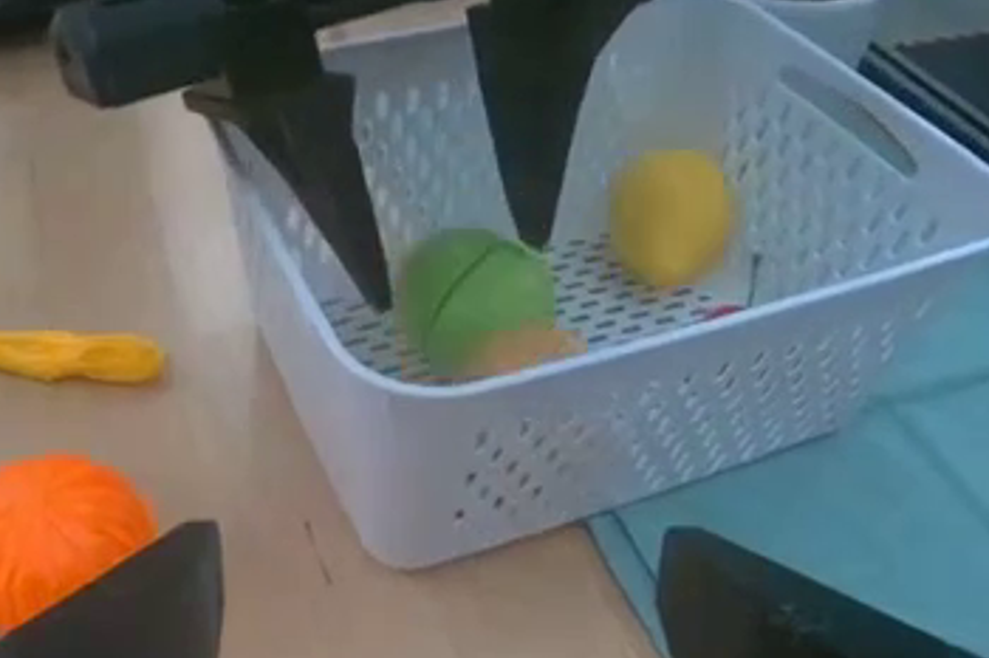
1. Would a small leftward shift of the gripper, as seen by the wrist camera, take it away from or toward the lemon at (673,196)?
away from
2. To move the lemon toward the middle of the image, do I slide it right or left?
left
